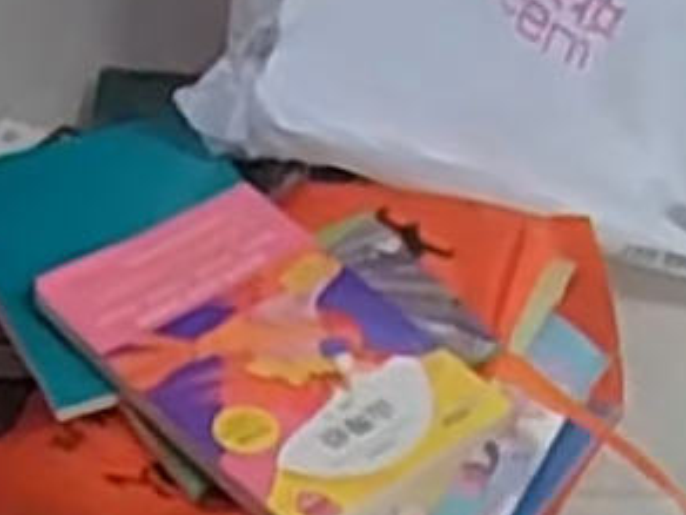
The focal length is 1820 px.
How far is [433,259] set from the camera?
107.9 cm

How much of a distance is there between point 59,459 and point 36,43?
58.7 cm

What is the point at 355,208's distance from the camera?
1117 millimetres

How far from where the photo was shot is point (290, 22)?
109.4 centimetres

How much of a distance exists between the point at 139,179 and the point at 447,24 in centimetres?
25.9

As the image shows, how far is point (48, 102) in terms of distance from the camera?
4.725 feet

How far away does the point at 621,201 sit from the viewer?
1212 millimetres

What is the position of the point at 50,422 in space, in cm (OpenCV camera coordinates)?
(-15.3, 8.6, 97.0)

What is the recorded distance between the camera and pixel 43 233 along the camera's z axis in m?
1.088

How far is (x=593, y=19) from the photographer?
4.432ft

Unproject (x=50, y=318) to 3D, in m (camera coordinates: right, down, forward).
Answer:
(-0.155, 0.032, 0.979)

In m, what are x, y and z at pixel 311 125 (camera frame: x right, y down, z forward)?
(-0.019, -0.080, 1.107)

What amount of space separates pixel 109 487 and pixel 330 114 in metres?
0.283

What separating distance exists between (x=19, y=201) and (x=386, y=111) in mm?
231

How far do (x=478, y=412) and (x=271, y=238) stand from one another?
15.7 cm

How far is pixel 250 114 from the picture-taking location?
1092mm

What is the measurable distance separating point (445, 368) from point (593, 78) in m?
0.440

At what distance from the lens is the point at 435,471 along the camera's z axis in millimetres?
940
